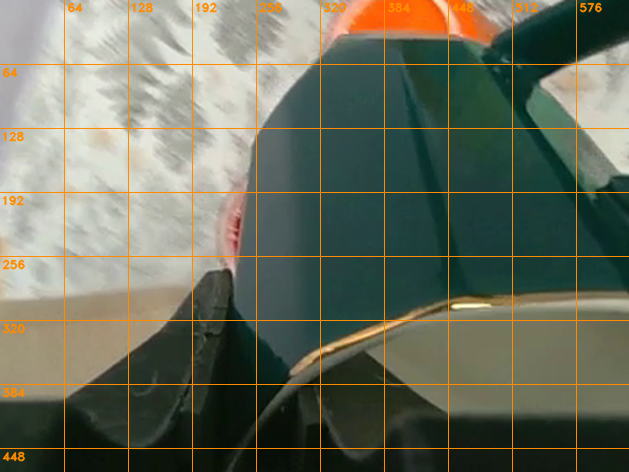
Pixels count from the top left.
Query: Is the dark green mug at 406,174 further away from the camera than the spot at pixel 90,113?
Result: No
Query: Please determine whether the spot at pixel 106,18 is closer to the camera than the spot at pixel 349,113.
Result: No
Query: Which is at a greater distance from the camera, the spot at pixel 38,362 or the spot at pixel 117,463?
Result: I think the spot at pixel 38,362.
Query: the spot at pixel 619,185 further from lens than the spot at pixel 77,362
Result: No
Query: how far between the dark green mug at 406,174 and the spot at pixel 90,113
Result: Straight line: 0.518 m.
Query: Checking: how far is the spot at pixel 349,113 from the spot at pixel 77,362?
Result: Around 0.283 m, point to point.
